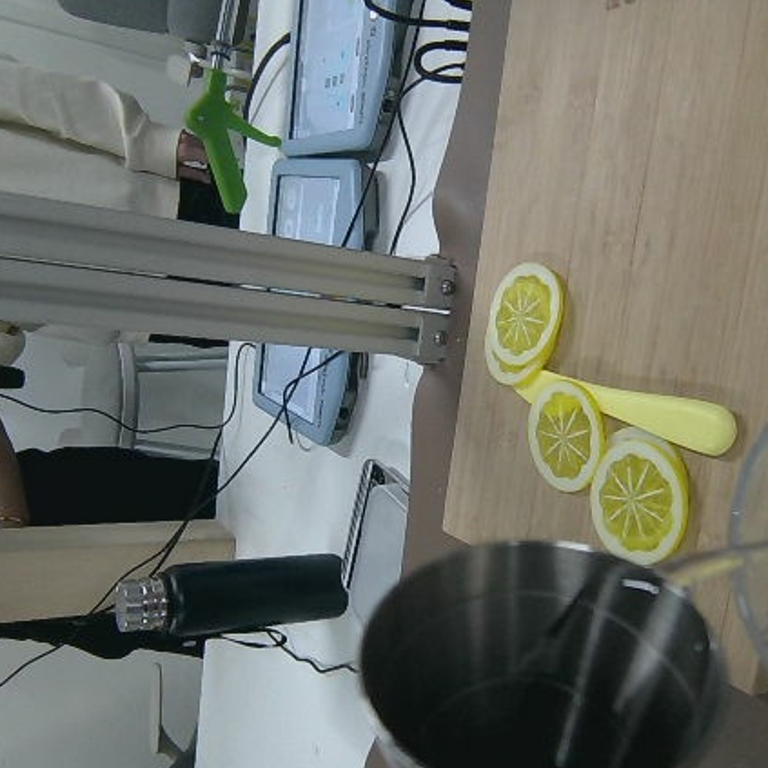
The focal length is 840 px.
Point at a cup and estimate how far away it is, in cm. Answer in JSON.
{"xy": [541, 681], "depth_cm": 18.3}
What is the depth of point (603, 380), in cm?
42.4
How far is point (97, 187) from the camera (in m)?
1.225
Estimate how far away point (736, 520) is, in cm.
15.4
